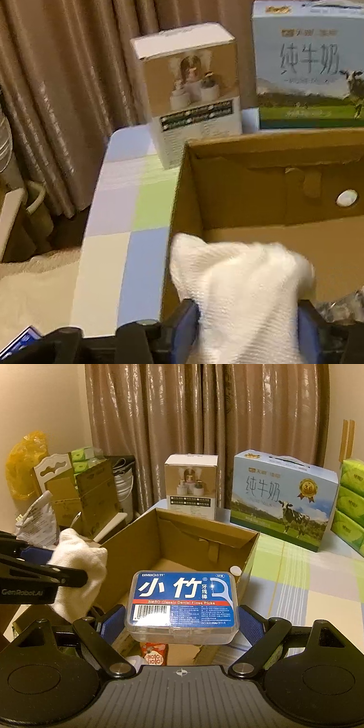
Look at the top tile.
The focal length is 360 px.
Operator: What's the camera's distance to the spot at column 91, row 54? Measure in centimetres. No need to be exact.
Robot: 137 cm
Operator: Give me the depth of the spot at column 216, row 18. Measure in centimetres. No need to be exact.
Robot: 130 cm
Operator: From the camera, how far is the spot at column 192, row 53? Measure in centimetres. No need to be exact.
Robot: 46 cm
